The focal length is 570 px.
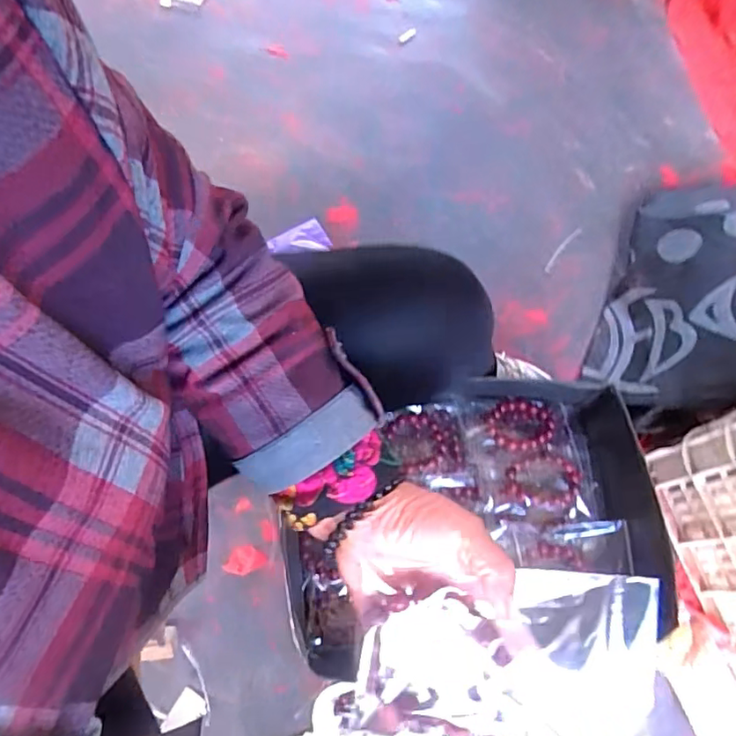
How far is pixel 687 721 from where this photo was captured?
2.409 feet

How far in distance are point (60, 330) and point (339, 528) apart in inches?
8.19

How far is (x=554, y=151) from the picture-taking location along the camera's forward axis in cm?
105.3

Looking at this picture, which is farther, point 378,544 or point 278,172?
point 278,172

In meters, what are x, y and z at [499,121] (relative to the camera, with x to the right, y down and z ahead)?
(0.230, -0.440, 1.061)

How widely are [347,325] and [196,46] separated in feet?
3.076

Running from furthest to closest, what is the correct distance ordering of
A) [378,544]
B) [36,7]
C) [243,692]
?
[243,692] > [378,544] > [36,7]

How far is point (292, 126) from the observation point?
1.030 metres

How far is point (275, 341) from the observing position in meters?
0.334

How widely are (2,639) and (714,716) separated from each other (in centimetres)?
85.8

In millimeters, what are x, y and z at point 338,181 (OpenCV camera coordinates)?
(-58, -328, 1023)

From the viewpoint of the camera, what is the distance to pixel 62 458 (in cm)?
20.6

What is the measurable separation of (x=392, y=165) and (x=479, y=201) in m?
0.172

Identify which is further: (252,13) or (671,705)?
(252,13)

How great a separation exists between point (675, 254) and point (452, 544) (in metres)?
0.763

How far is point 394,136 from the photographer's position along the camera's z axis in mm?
1069

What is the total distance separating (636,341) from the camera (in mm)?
892

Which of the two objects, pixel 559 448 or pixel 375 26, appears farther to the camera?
pixel 375 26

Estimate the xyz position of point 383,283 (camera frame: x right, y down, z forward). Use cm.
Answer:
(1.0, -6.4, 44.7)

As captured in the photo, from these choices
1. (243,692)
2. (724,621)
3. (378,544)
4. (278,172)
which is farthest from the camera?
(278,172)

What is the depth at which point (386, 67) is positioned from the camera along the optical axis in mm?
1085

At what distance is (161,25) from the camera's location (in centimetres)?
113.1

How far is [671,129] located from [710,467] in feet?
2.156
